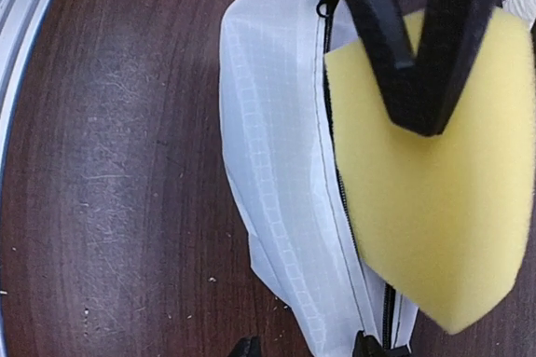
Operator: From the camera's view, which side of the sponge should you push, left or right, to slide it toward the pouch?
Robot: right
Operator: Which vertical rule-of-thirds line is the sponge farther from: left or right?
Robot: left
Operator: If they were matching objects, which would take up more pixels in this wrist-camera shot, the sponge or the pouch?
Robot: the sponge
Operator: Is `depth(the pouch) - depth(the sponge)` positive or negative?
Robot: positive
